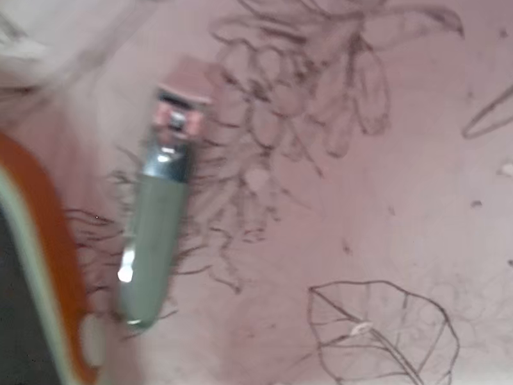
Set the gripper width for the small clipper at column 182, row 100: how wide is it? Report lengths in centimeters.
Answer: Roughly 1.1 cm.
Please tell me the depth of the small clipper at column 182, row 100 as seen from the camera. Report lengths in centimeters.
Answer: Roughly 9.2 cm.
